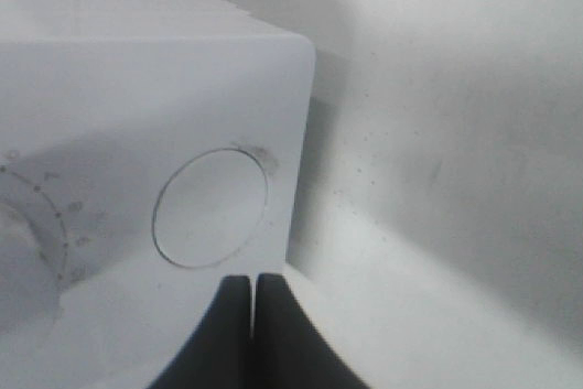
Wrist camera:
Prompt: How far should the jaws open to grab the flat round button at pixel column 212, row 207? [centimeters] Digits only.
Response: 3.5

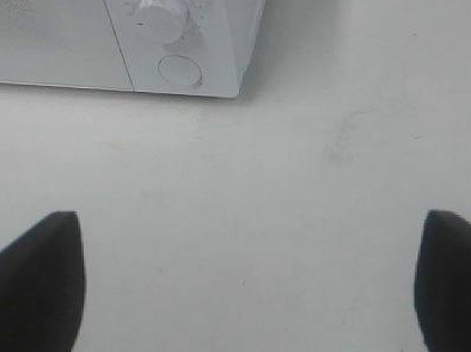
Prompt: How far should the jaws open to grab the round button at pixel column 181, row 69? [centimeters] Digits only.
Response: 3.5

